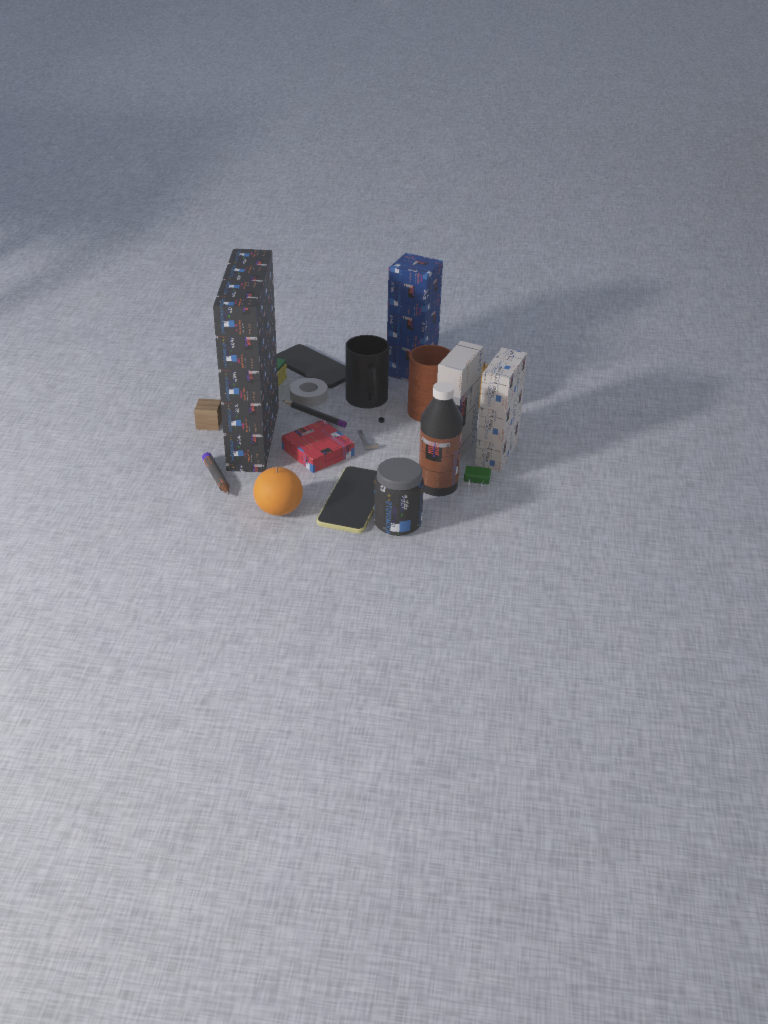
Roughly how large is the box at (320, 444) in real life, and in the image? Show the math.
Real span ~ 8.7 cm
Opposite edges: (292, 456), (343, 435)
Span in pixels = sqrt((343 - 292)**2 + (456 - 435)**2) = 55 px
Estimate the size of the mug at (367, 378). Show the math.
Real span ~ 12.2 cm
Opposite edges: (367, 335), (367, 407)
Span in pixels = 407 - 335 = 72 px
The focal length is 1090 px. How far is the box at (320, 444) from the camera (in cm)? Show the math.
Depth = focal length * real span / span in pixels = 1090 * 8.7 / 55 = 172.4 cm
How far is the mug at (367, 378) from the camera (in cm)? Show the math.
Depth = focal length * real span / span in pixels = 1090 * 12.2 / 72 = 184.7 cm
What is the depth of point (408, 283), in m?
1.804
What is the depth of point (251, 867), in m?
1.123
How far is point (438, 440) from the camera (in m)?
1.584
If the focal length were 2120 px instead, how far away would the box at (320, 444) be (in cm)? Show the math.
Depth = focal length * real span / span in pixels = 2120 * 8.7 / 55 = 335.3 cm
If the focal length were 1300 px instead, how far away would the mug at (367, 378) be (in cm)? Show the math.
Depth = focal length * real span / span in pixels = 1300 * 12.2 / 72 = 220.3 cm
